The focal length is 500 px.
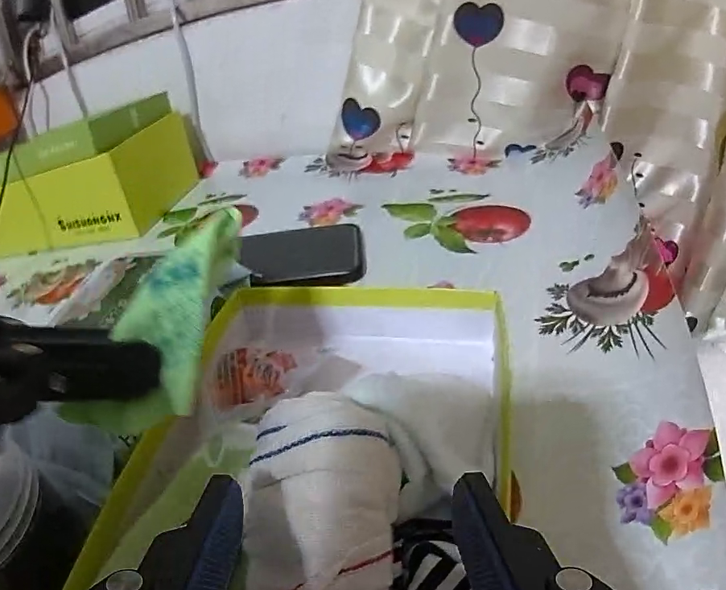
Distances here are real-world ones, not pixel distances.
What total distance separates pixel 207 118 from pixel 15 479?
0.488 metres

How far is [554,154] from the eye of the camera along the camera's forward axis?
424 mm

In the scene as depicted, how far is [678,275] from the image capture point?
1.410 feet

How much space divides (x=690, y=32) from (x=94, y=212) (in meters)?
0.575

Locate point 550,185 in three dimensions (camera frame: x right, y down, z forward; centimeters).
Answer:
(15.6, -9.5, 39.0)

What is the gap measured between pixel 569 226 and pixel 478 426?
20.9cm

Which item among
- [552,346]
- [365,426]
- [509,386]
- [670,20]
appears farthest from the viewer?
[670,20]

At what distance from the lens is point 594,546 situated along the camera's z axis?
0.153m

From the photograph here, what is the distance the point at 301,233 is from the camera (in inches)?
14.74

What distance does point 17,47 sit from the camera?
0.546 meters

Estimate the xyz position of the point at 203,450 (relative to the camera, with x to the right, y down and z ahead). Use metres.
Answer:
(-0.063, 0.060, 0.181)

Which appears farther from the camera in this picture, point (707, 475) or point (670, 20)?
point (670, 20)

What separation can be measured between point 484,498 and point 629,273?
8.24 inches

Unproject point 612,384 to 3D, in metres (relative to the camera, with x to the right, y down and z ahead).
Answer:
(0.119, 0.039, 0.211)

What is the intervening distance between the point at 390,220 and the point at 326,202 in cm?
7.4

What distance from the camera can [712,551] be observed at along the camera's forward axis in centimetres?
12.5

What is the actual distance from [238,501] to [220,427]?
0.299 feet

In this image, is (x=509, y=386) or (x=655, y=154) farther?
(x=655, y=154)

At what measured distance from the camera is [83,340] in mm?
130

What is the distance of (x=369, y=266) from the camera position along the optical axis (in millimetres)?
337

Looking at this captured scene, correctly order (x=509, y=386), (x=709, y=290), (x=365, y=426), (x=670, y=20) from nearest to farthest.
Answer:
(x=365, y=426) < (x=509, y=386) < (x=670, y=20) < (x=709, y=290)

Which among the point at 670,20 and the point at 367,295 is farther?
the point at 670,20

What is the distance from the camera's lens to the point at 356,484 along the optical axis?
130 mm
